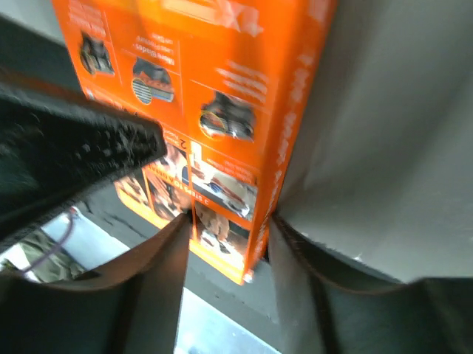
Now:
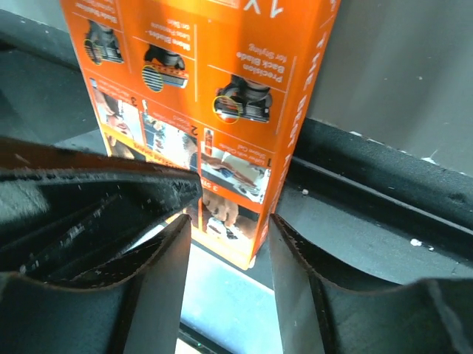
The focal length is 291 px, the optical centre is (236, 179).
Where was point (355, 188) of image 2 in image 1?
hidden
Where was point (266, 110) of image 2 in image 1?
moved
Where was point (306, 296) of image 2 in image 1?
on the gripper
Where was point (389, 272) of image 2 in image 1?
hidden
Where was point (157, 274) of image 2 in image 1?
on the gripper
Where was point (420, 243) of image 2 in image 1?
hidden
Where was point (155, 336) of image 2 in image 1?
on the gripper
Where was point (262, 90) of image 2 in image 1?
moved
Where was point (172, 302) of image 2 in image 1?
on the gripper
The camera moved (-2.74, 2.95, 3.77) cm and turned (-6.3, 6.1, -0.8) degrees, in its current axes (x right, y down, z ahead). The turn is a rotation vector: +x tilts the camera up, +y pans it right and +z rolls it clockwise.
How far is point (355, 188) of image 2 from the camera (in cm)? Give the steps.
Same point in image 1: hidden, so can't triangulate
Depth ~ 13.6 cm
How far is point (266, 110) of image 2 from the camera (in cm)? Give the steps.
Same point in image 1: it moved, so can't triangulate
Depth ~ 9.2 cm
